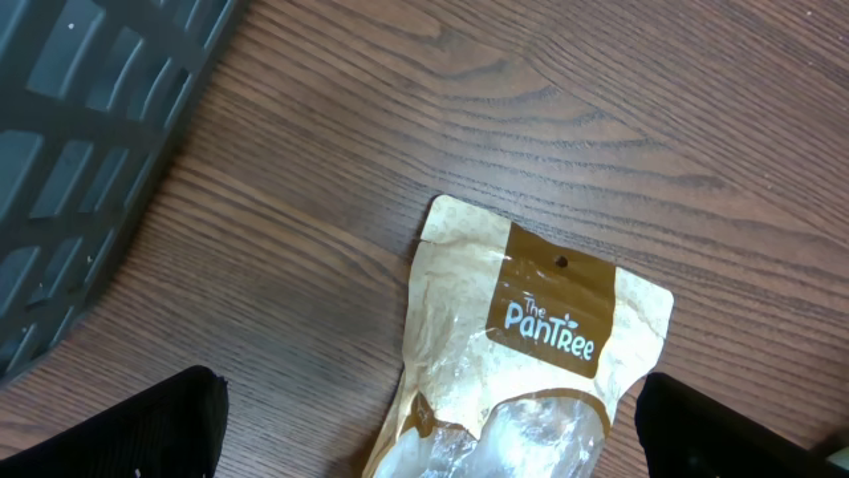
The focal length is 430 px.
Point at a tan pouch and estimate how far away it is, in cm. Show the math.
Location: (535, 331)
Edges: (405, 336), (626, 388)
Size in the image = sqrt((626 - 405)^2 + (388 - 336)^2) = 227 px
Actual size ≈ 12.3 cm
Depth = focal length * actual size / size in the image = 430 * 12.3 / 227 = 23.3 cm
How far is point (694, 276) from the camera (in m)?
0.254
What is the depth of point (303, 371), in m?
0.237
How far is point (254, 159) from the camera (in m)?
0.225
